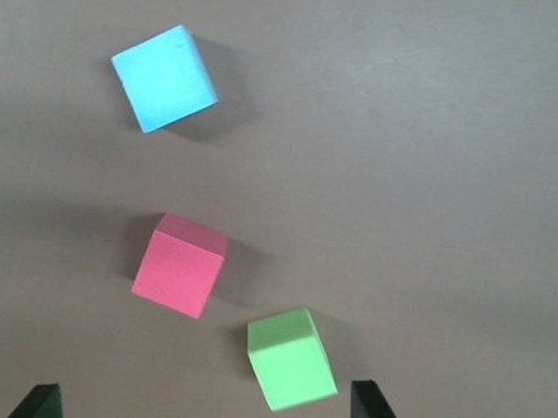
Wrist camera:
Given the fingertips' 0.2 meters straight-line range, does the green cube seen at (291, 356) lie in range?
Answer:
No.
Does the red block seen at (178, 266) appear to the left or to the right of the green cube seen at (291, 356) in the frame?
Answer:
Left.
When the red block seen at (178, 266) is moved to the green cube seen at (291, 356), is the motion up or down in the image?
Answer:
Down.
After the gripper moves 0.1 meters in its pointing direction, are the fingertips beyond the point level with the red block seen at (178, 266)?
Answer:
No.
